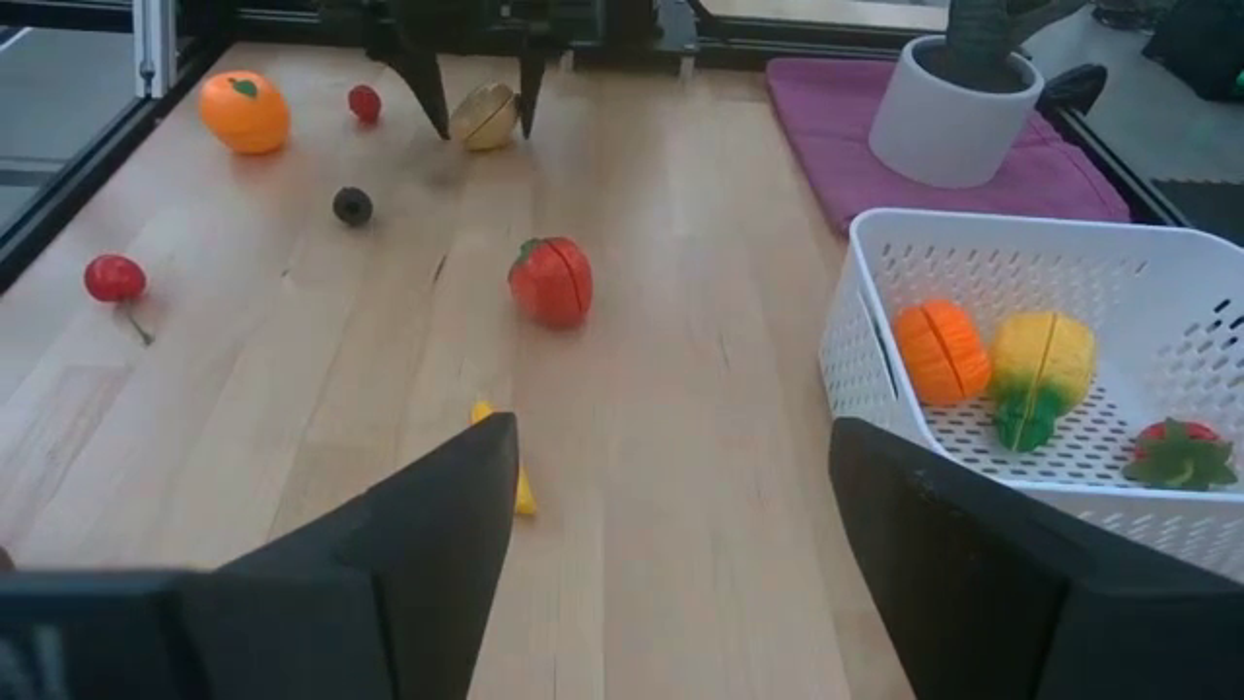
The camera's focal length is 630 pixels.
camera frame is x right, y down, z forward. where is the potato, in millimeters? -92, -163, 446
